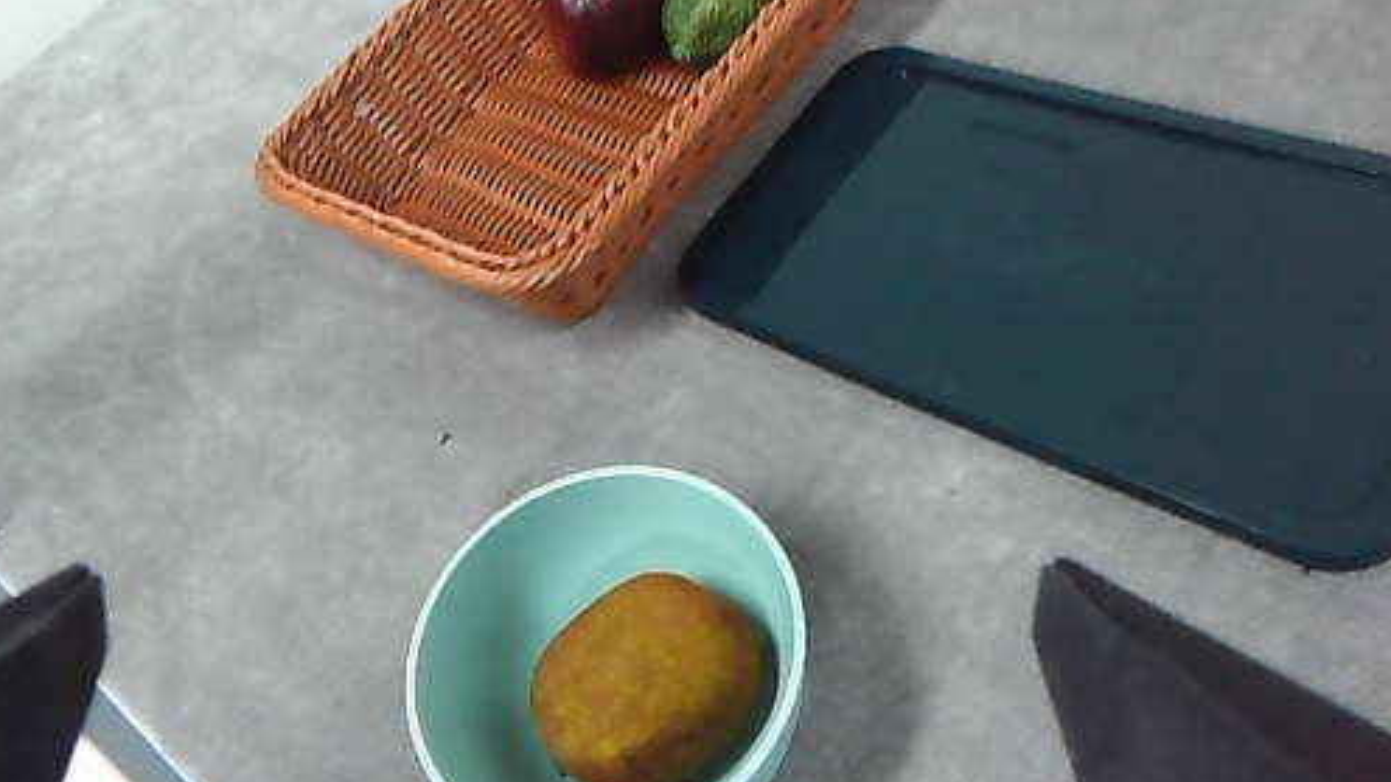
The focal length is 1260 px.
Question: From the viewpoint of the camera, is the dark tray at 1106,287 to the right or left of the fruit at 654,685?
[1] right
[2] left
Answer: 1

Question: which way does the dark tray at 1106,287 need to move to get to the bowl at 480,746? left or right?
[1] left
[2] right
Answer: 1

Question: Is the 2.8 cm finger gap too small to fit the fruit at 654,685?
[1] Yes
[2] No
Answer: 1

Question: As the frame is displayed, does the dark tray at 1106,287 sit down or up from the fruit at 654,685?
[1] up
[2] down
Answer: 1

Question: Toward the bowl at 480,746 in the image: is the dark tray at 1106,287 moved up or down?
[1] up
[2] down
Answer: 2

